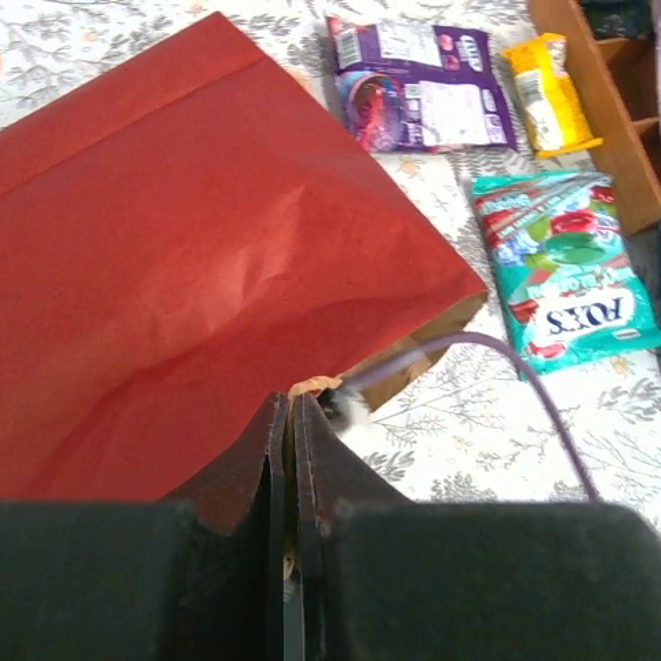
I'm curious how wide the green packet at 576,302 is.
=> about 114 millimetres
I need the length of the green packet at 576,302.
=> about 171 millimetres
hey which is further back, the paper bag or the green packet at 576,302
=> the green packet
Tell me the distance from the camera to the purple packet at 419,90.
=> about 466 millimetres
